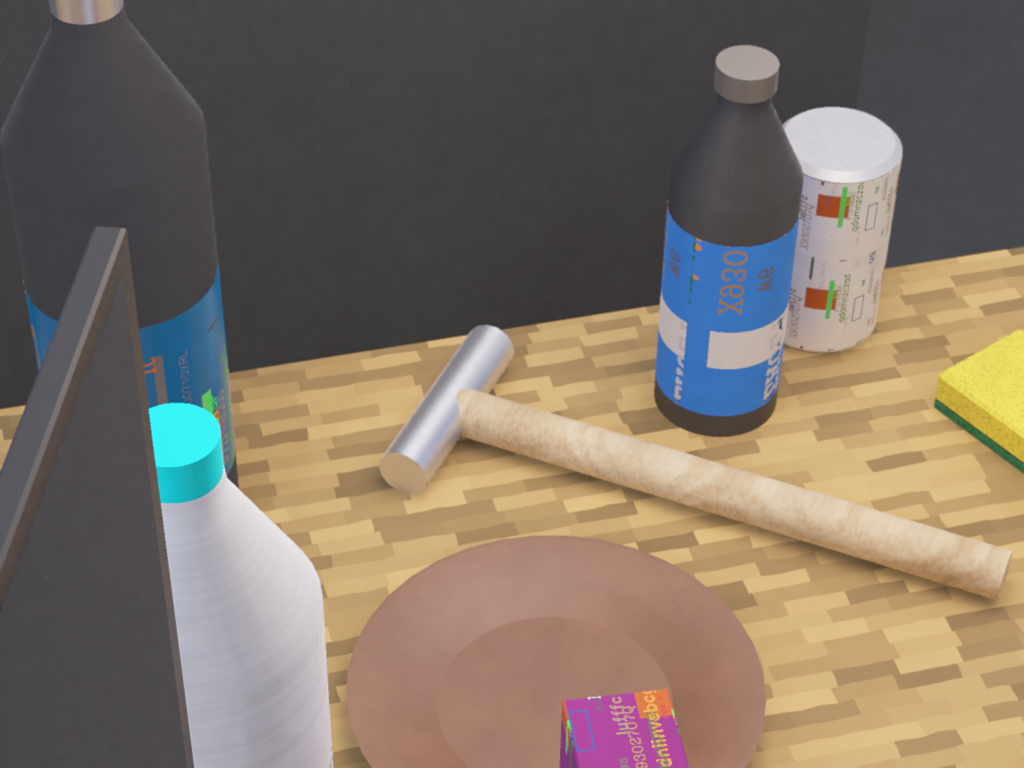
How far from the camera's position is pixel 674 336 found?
45.02 inches

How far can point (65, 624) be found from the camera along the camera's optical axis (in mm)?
518

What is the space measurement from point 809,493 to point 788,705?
0.391ft

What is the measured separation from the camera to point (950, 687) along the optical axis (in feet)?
3.425

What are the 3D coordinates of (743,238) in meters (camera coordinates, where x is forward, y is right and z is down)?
(1.086, 0.112, -0.071)

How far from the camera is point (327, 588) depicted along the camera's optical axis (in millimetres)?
1086

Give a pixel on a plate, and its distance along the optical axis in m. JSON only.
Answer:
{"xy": [542, 644], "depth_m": 1.055}

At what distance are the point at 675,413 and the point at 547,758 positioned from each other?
239 millimetres

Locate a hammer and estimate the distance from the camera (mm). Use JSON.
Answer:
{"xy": [667, 474], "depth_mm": 1119}

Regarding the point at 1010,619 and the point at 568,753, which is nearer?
the point at 568,753

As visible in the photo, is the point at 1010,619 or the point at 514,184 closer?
the point at 1010,619

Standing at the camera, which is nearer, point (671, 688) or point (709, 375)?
point (671, 688)

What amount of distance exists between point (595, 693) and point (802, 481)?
184mm

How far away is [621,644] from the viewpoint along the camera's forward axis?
3.465 ft

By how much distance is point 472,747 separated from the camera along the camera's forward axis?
1008 millimetres

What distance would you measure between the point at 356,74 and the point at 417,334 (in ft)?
0.765

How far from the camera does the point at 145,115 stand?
94.0 centimetres

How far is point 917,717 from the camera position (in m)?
1.030

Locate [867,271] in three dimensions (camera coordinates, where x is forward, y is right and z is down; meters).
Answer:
(1.189, 0.189, -0.060)
